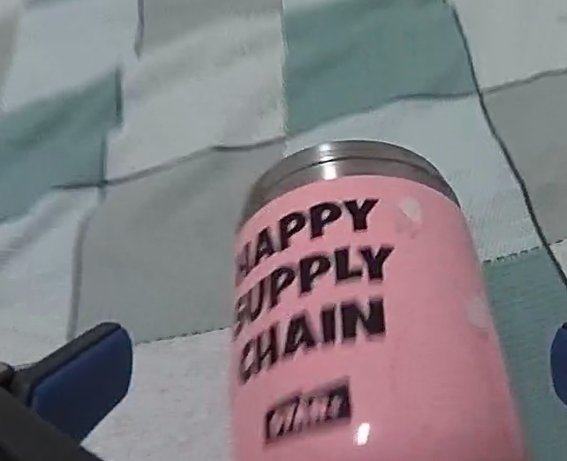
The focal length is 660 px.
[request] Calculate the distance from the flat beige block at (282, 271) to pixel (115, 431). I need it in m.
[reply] flat beige block not found
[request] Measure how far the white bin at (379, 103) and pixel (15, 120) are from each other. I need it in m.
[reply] white bin not found
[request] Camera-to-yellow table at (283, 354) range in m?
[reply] not in view
